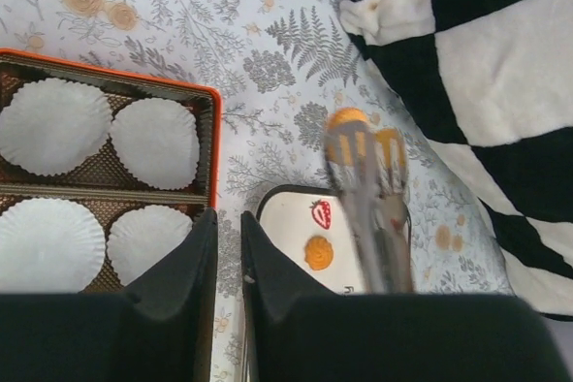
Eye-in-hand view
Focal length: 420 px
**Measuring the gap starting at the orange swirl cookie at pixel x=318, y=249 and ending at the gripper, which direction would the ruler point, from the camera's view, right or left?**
left

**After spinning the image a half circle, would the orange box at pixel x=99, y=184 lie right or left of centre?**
right

